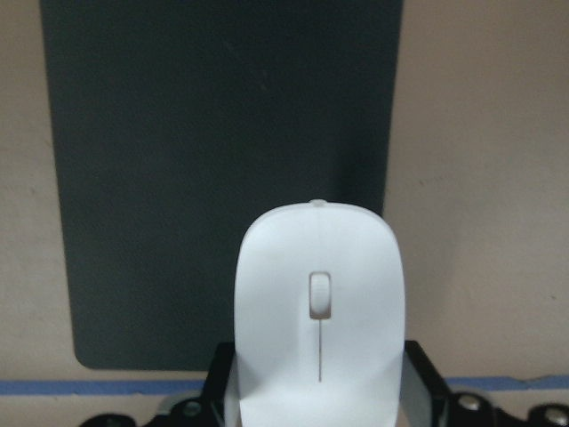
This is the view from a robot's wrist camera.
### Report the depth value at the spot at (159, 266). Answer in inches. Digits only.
8.5

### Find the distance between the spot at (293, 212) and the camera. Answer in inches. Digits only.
5.5

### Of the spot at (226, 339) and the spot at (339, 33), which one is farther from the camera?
spot at (226, 339)

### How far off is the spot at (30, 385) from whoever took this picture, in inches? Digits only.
9.2

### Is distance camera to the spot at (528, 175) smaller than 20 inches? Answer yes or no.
Yes.

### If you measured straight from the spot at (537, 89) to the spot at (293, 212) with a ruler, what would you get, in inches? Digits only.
5.9

